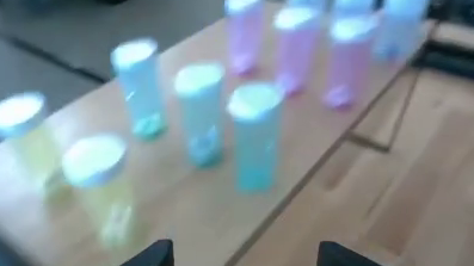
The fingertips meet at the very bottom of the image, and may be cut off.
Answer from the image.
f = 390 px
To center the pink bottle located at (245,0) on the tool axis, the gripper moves 1.2 cm to the right and 9.6 cm up.
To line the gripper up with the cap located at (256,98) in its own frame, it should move 1.0 cm to the right and 3.3 cm up.
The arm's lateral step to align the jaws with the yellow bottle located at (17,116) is 12.8 cm to the left.
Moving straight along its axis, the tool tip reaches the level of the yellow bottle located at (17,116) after 13.1 cm.
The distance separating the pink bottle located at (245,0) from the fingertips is 27.1 cm.
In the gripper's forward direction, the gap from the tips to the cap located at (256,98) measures 11.2 cm.
